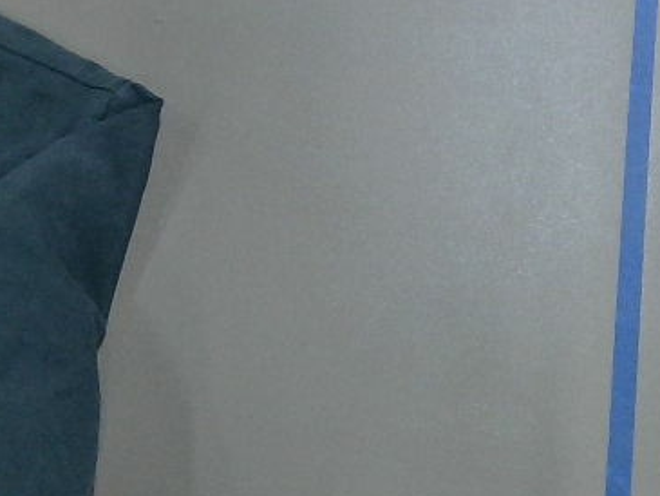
Point (188, 480) is how far from the camera, in centimetres? Answer: Approx. 32.0 cm.
Point (326, 314) is how far from the camera, in centimetres? Answer: Approx. 33.9 cm.
Point (199, 426) is how far from the camera, in centimetres? Answer: Approx. 32.7 cm.
